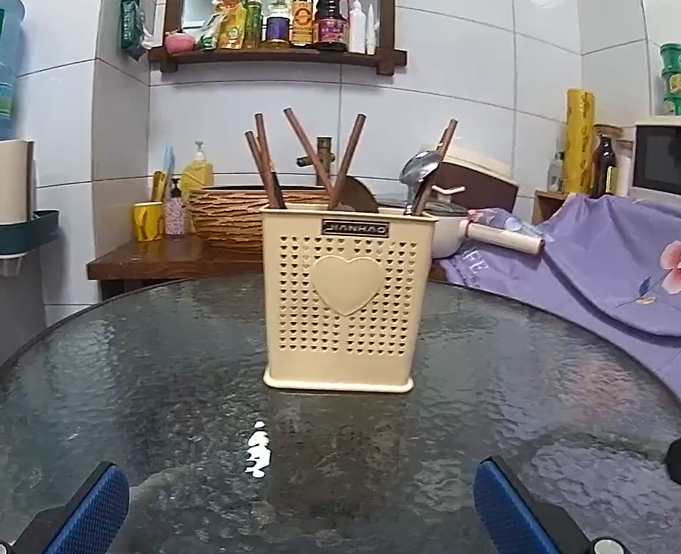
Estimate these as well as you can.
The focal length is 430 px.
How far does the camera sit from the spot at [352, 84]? About 1.27 meters.
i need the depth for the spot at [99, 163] About 0.90 meters.
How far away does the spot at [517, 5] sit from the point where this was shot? About 1.24 meters.
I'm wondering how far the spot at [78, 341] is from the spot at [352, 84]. About 1.13 meters.
